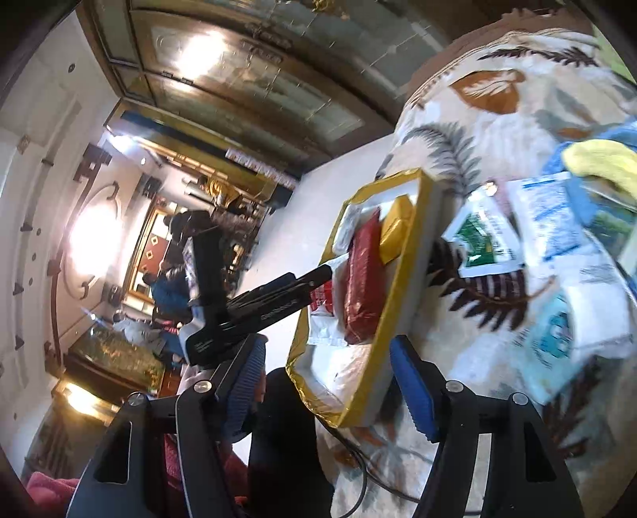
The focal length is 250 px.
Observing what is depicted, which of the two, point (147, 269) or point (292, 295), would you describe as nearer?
point (292, 295)

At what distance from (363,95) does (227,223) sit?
2.649m

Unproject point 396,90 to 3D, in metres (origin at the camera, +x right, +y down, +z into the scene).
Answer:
(0.365, -0.922, 0.936)

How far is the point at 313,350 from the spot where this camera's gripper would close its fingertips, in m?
0.262

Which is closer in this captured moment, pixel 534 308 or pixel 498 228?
pixel 534 308

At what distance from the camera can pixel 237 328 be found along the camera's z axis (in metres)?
0.202

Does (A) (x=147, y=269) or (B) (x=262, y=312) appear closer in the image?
(B) (x=262, y=312)

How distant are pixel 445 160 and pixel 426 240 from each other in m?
0.125

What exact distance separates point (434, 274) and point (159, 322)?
3.231 metres

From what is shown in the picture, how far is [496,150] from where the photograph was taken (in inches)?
7.91

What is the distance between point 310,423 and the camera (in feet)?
1.069

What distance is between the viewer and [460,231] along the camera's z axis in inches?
8.35

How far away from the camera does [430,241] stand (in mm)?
250

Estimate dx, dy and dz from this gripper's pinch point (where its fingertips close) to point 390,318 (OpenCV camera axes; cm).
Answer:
(6.2, 0.5, 9.6)

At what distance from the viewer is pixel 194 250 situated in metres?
0.197

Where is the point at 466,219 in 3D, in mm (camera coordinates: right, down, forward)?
(137, -54, 205)

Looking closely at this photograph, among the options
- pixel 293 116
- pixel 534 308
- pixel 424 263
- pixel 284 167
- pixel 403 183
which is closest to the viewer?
pixel 534 308

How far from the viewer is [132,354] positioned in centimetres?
284.8

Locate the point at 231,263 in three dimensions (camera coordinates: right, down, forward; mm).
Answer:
(-1290, -159, 3267)

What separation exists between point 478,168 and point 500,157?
32mm

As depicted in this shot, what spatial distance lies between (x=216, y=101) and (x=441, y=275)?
2.163m

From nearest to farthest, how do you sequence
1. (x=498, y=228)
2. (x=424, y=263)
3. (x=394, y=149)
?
(x=498, y=228), (x=424, y=263), (x=394, y=149)

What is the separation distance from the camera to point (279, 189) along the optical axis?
8.572ft

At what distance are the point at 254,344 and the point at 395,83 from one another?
1.300 meters

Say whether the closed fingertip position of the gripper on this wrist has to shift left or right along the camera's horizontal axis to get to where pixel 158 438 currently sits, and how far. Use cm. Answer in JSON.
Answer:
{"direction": "left", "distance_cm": 5.6}

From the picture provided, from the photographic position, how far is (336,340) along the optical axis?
332 millimetres

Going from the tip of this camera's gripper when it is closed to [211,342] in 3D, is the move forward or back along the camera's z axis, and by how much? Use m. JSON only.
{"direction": "forward", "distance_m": 0.062}
